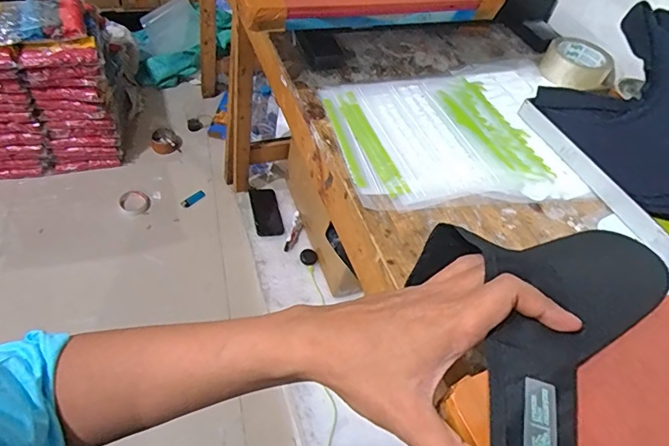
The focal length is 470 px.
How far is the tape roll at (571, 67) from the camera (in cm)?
81.4
